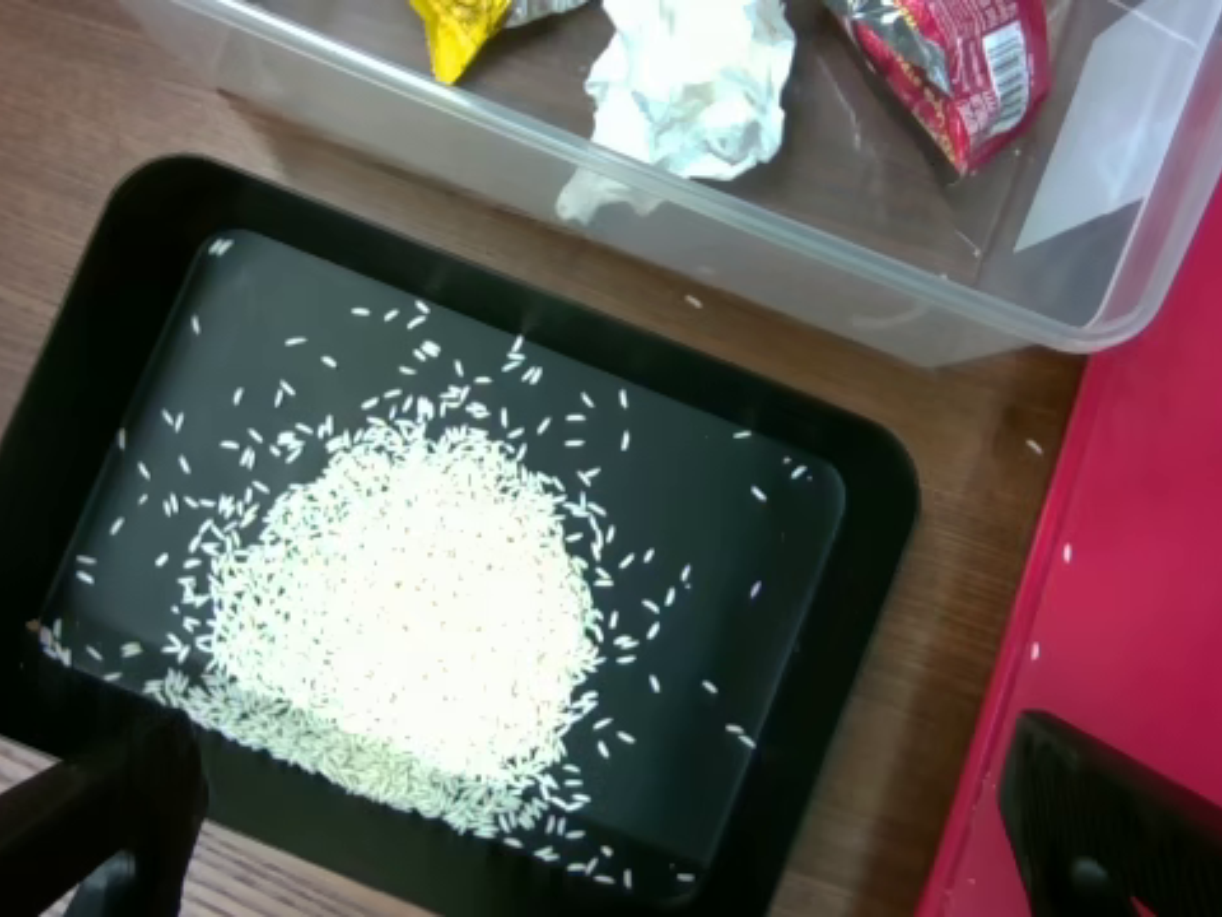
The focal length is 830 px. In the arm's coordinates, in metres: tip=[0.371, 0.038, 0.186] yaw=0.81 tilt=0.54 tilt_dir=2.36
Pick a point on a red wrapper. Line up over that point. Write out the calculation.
Red wrapper: at (955, 52)
Spot straight below the gripper: (598, 606)
Gap right in the picture: about 0.108 m
Gap up in the picture: about 0.173 m
Picture right, in the arm's axes = (cos(yaw), sin(yaw)) = (cos(0.81), sin(0.81)) = (0.689, 0.724)
Picture up, in the arm's axes = (-sin(yaw), cos(yaw)) = (-0.724, 0.689)
Move = gap right * picture right + gap up * picture up = 0.108 * (0.689, 0.724) + 0.173 * (-0.724, 0.689) = (-0.051, 0.197) m
New position = tip + move = (0.371, 0.038) + (-0.051, 0.197) = (0.320, 0.235) m
Length of the move = sqrt((-0.051)^2 + 0.197^2) = 0.203 m
Already lined up (within 0.02 m)? 0.203 >= 0.02, so no
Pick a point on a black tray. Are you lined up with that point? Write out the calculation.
Black tray: at (696, 811)
Spot straight below the gripper: (598, 606)
Gap right in the picture: about 0.034 m
Gap up in the picture: about -0.069 m
Picture right, in the arm's axes = (cos(yaw), sin(yaw)) = (cos(0.81), sin(0.81)) = (0.689, 0.724)
Picture up, in the arm's axes = (-sin(yaw), cos(yaw)) = (-0.724, 0.689)
Move = gap right * picture right + gap up * picture up = 0.034 * (0.689, 0.724) + (-0.069) * (-0.724, 0.689) = (0.073, -0.023) m
New position = tip + move = (0.371, 0.038) + (0.073, -0.023) = (0.444, 0.015) m
Length of the move = sqrt(0.073^2 + (-0.023)^2) = 0.077 m
Lined up (within 0.02 m)? 0.077 >= 0.02, so no
